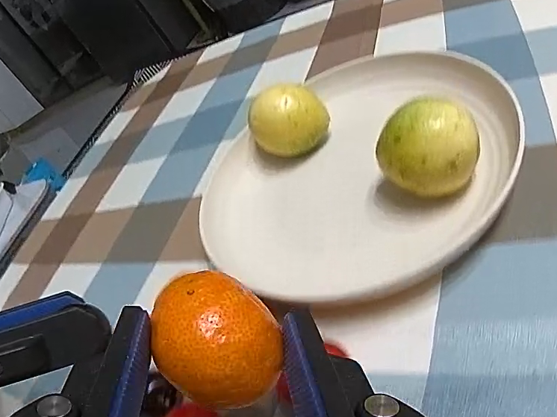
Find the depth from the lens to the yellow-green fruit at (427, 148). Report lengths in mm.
170
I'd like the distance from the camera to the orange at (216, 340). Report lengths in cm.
10.5
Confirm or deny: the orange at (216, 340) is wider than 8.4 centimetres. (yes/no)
No.
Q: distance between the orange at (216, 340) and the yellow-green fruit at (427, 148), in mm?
121
